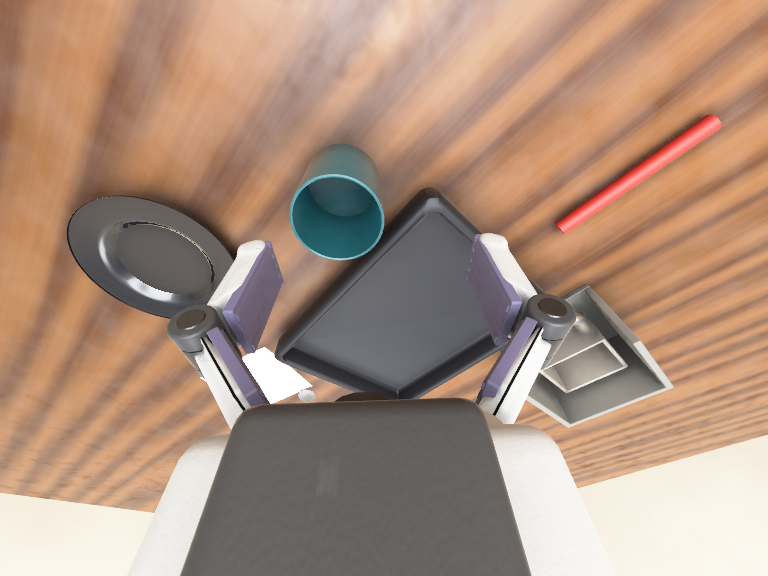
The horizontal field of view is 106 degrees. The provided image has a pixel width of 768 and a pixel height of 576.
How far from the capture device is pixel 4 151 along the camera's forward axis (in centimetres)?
24.7

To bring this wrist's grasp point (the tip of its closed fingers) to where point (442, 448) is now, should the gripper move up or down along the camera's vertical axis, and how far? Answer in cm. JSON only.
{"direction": "down", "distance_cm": 3.0}

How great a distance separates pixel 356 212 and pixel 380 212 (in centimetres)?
6.8

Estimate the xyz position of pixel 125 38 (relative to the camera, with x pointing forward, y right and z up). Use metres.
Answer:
(0.206, -0.183, 0.177)

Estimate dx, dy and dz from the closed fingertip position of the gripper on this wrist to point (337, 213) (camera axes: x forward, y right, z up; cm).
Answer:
(15.9, -4.3, 6.3)

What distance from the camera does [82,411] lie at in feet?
1.678

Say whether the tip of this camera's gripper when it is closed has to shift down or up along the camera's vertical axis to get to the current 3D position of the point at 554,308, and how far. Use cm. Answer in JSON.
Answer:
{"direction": "down", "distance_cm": 1.9}

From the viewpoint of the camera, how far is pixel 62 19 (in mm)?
198

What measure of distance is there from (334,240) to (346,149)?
0.076m

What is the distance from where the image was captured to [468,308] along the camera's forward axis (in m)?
0.385

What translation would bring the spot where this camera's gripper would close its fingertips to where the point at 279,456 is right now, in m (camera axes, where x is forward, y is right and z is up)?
(-0.104, -0.007, -0.031)

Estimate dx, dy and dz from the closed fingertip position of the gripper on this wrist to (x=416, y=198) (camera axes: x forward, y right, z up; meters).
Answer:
(0.141, 0.036, 0.073)

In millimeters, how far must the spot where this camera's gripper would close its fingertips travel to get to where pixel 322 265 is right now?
214

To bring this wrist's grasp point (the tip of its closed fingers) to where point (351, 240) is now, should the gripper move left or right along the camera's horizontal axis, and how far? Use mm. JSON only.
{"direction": "left", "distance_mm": 24}

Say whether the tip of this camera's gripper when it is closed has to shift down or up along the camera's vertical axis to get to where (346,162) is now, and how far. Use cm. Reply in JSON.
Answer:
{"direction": "up", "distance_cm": 8.2}

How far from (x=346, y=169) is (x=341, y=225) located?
0.265ft

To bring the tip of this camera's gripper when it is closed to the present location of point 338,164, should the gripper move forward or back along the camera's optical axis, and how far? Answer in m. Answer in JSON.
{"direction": "forward", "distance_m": 0.075}

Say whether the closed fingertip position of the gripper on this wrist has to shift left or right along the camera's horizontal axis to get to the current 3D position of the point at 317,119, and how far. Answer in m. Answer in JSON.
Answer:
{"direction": "left", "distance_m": 0.051}

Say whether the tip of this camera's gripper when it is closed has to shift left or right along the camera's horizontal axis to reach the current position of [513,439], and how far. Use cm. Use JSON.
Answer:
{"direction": "right", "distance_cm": 2.8}

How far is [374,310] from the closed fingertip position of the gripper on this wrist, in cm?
24.6
